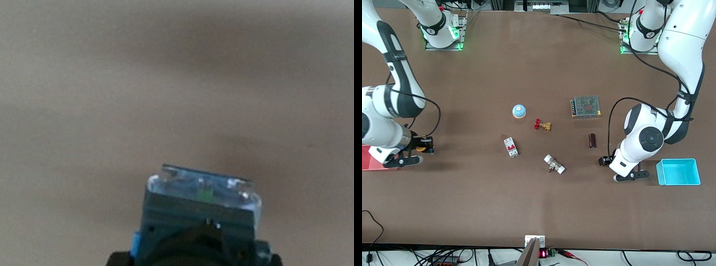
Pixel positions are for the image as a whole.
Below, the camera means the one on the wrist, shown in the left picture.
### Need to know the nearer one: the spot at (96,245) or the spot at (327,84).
The spot at (327,84).

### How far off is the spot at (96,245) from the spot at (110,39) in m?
0.111 m.

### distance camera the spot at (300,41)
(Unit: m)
0.236 m.

